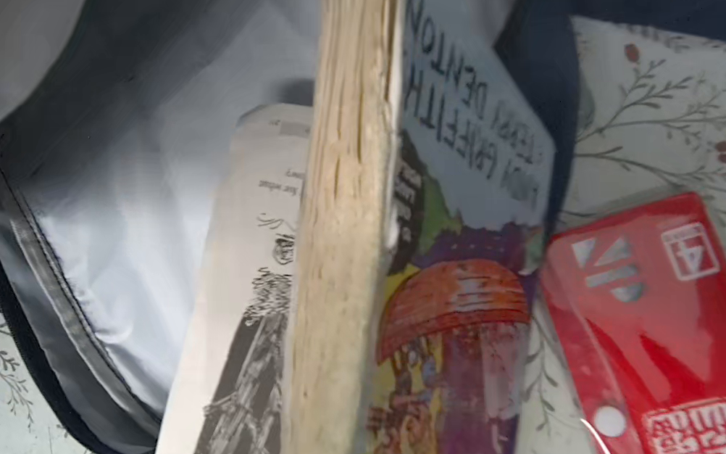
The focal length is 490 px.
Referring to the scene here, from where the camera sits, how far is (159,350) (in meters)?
0.217

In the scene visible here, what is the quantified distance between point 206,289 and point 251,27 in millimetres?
118

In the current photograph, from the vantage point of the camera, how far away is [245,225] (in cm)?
18.1

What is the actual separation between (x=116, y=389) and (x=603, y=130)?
0.870 ft

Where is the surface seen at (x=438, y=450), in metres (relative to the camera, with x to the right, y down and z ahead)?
(0.017, 0.049, 0.113)

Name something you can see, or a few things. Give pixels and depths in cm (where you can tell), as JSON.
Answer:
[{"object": "red packet", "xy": [688, 400], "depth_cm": 22.3}, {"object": "yellowed paperback book", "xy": [346, 188]}, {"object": "opened paperback", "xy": [343, 248]}]

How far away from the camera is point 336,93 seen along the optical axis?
0.090 metres

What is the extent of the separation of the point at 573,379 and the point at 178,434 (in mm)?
181

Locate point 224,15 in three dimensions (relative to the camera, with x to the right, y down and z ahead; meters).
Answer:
(-0.066, -0.092, 0.229)

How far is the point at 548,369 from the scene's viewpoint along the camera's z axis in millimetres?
242

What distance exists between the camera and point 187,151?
8.84 inches

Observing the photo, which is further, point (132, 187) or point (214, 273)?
point (132, 187)

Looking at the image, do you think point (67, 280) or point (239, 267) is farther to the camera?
point (67, 280)

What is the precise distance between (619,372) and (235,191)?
18.7 centimetres

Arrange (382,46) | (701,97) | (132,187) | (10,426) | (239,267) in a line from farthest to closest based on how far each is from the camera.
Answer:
(10,426) > (701,97) > (132,187) > (239,267) > (382,46)

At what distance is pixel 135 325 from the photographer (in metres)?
0.220

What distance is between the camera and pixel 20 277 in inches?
9.07

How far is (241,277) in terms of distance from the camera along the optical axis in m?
0.177
